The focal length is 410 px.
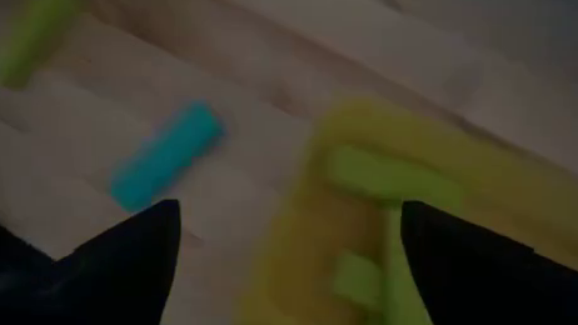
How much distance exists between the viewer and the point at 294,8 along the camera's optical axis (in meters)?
0.259

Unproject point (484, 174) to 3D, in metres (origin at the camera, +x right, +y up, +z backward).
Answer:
(0.113, -0.007, -0.247)

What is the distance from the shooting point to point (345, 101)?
0.252 m

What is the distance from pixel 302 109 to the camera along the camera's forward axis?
0.252m

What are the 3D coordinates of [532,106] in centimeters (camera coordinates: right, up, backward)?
(14.4, 3.3, -25.1)

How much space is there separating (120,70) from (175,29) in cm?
4.5

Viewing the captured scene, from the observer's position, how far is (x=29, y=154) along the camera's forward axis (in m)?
0.251

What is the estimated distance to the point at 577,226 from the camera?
244 millimetres

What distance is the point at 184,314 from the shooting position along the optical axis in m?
0.241

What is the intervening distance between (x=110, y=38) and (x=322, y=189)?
170mm

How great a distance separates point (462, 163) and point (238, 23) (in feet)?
0.533

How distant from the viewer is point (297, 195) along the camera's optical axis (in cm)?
24.7

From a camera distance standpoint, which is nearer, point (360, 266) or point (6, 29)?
point (360, 266)

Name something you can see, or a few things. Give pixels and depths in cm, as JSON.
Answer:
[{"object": "yellow tray", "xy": [264, 279], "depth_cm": 24.2}]

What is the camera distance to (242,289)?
24.2 cm

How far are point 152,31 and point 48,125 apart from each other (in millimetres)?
92
